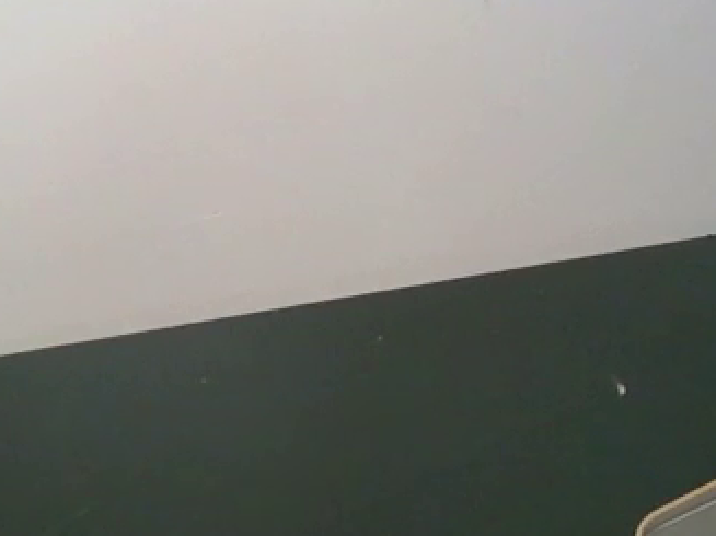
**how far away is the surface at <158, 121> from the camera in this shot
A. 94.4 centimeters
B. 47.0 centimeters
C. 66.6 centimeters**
C

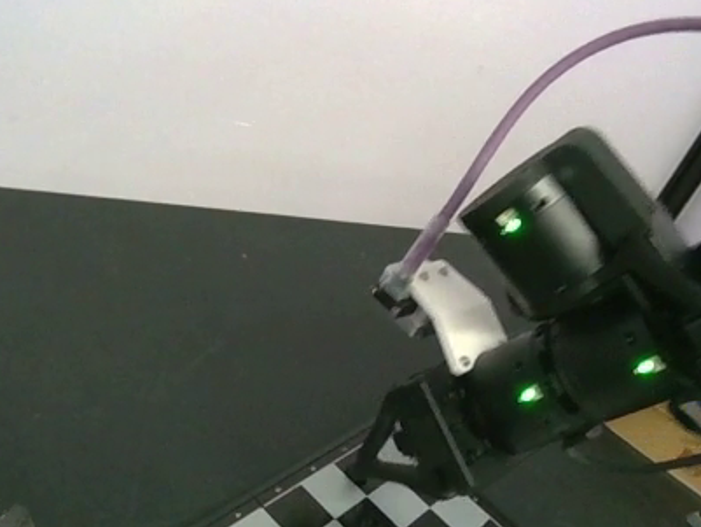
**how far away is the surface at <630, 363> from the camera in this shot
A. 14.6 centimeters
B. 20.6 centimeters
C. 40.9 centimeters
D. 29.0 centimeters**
D

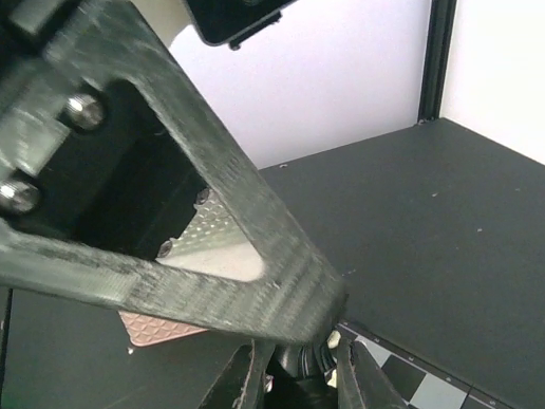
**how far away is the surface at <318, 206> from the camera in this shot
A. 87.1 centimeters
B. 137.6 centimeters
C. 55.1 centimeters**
C

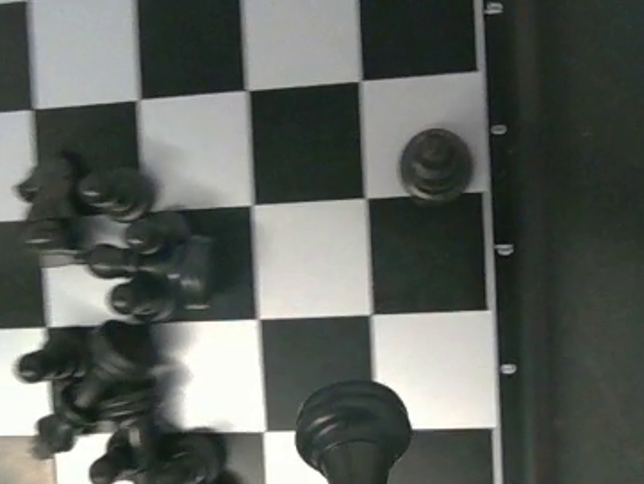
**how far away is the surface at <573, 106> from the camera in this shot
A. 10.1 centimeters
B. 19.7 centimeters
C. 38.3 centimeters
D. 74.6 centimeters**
B

